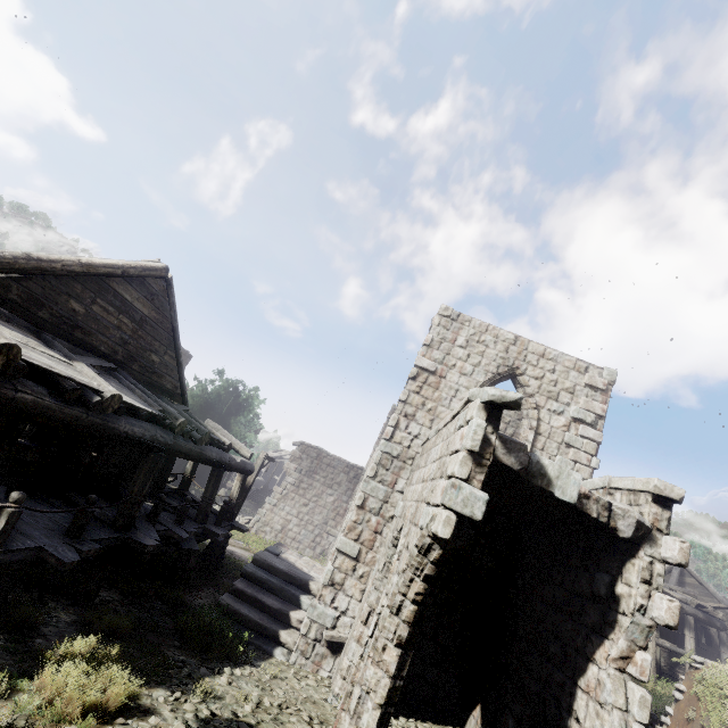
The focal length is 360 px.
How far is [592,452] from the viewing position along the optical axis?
10.8m

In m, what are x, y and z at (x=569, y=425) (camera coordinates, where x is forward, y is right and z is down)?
(11.12, 6.27, 1.89)

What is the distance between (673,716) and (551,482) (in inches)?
521

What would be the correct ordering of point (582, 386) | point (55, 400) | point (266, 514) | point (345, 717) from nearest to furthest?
point (345, 717) → point (55, 400) → point (582, 386) → point (266, 514)

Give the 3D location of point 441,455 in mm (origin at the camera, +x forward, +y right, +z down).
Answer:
(6754, 1446, 1699)

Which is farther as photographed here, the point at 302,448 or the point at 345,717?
the point at 302,448

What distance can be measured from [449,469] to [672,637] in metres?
28.9

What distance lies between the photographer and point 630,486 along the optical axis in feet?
20.9

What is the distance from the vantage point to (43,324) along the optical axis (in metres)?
7.69

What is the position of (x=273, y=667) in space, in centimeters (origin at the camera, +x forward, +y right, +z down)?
(830, -206, 691)

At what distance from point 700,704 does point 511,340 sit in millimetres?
11945

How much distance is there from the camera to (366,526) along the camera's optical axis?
10.1m

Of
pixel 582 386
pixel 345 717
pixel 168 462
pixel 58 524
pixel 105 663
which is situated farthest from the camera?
pixel 168 462

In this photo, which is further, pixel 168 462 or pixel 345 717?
pixel 168 462

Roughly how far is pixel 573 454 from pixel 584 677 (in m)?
6.20

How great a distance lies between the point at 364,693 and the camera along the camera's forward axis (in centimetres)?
493

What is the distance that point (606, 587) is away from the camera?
5.91 meters

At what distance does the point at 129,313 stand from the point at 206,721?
8.71 metres

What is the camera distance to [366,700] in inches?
193

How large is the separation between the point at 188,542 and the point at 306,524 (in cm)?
1368

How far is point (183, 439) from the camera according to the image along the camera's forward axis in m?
9.98

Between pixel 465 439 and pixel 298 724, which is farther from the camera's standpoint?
pixel 298 724

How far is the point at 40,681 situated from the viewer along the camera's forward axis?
14.5ft
